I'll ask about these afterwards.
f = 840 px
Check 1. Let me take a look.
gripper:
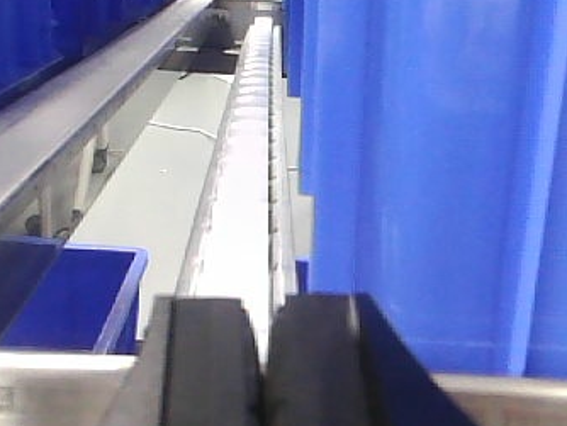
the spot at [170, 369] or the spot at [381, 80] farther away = The spot at [381, 80]
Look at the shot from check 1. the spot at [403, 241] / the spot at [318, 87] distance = 4 centimeters
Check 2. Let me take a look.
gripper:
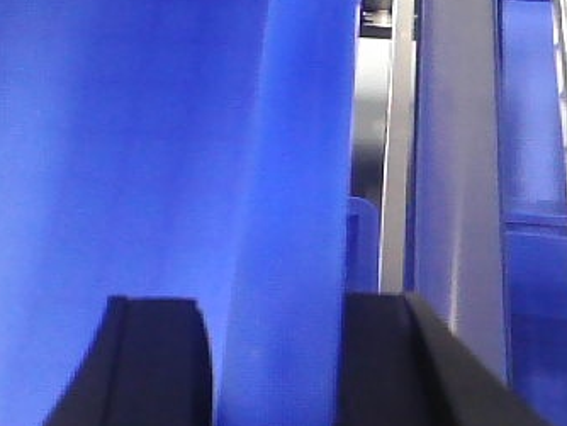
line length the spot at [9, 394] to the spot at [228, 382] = 19 centimeters
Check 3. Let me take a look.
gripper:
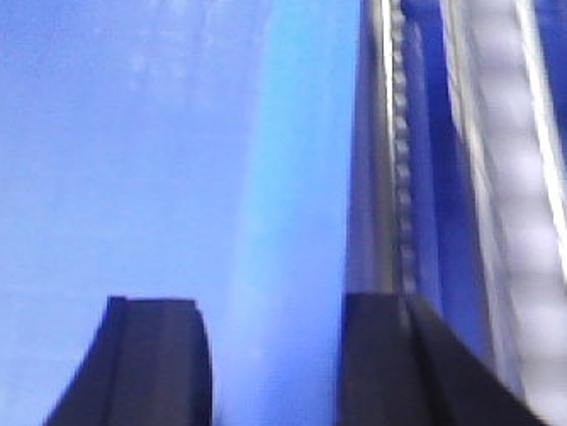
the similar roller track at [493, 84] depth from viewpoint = 43 centimeters
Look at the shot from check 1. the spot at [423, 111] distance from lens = 18 centimeters
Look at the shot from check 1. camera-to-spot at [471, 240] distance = 19 centimeters
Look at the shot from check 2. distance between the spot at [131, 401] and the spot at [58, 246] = 21 centimeters
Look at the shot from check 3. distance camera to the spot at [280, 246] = 14 centimeters
